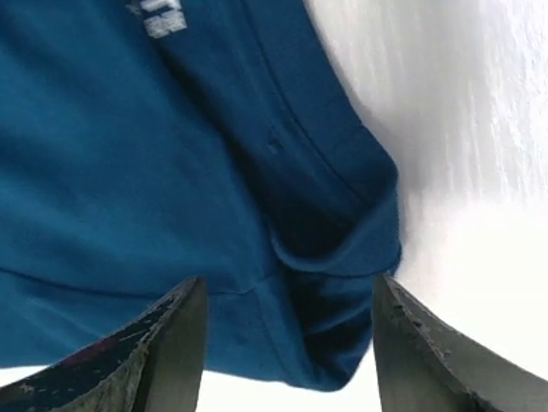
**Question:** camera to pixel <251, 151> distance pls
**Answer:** 19 cm.

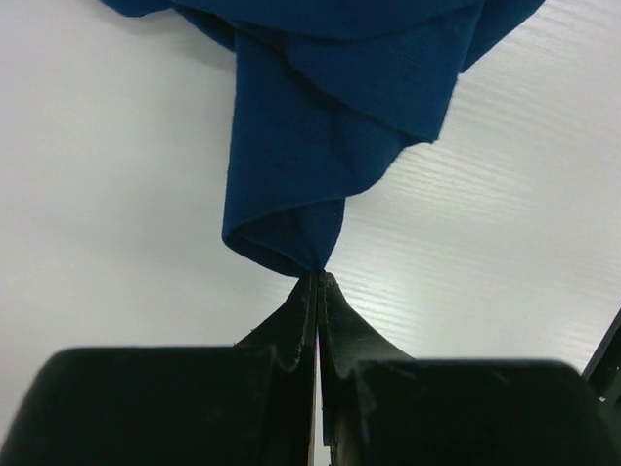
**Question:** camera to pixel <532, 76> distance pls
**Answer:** 18 cm.

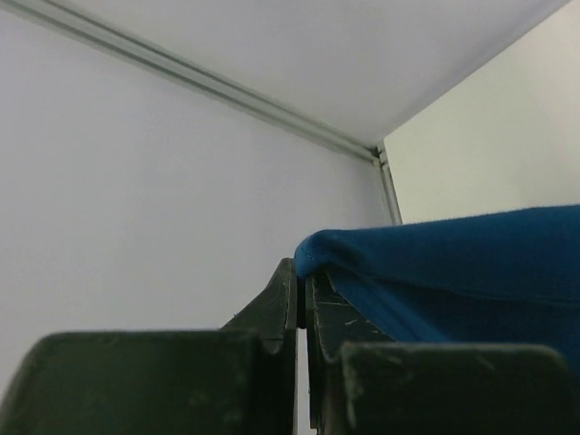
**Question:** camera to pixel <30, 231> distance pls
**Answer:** 38 cm.

